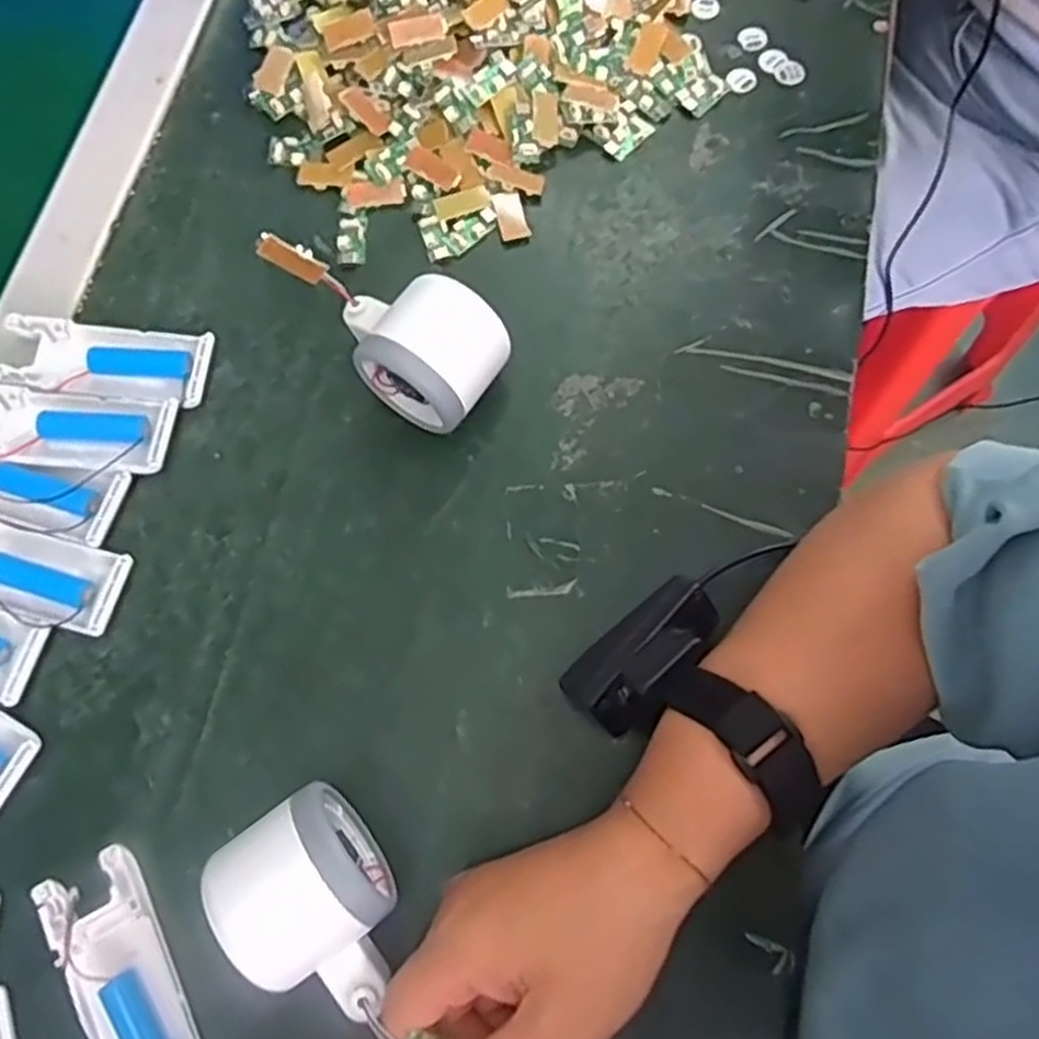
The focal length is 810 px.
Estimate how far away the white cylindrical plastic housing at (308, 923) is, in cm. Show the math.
Edges: (311, 782), (386, 1038)
Actual size ≈ 10.3 cm
Size in pixels = sqrt((386 - 311)^2 + (1038 - 782)^2) = 267 px
Depth = focal length * actual size / size in pixels = 810 * 10.3 / 267 = 31.2 cm
